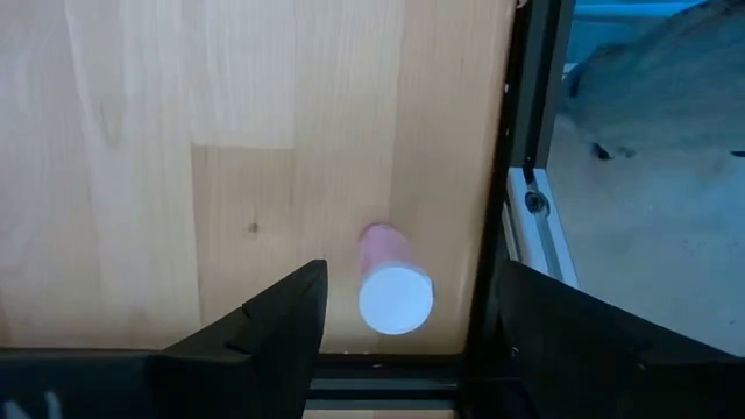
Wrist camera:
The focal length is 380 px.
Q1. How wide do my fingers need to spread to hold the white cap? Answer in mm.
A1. 26

